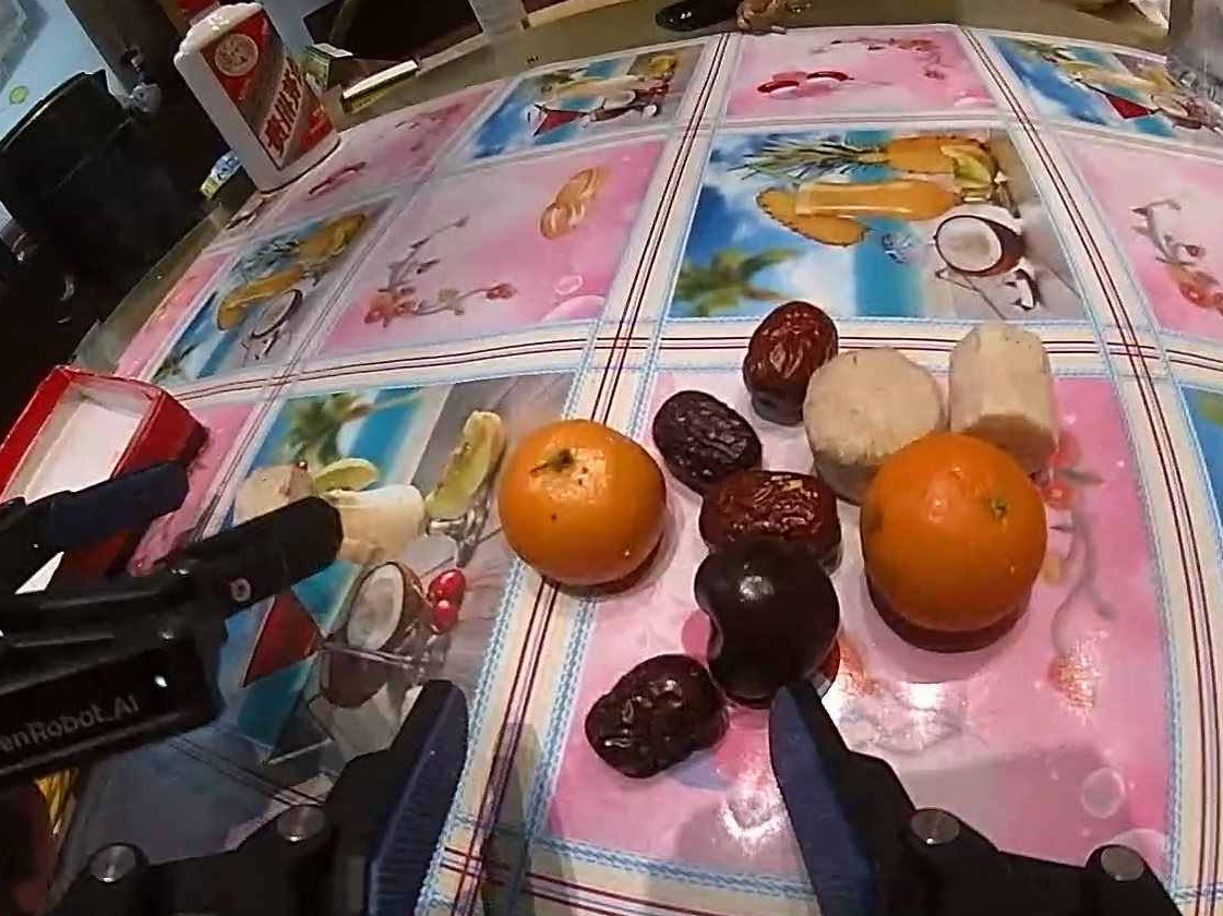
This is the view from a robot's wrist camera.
* **the wrinkled dark-red date at pixel column 656, row 715 width (inches):** 1.1
* **viewer distance to the dark plum at pixel column 765, row 612 (inches):** 4.5
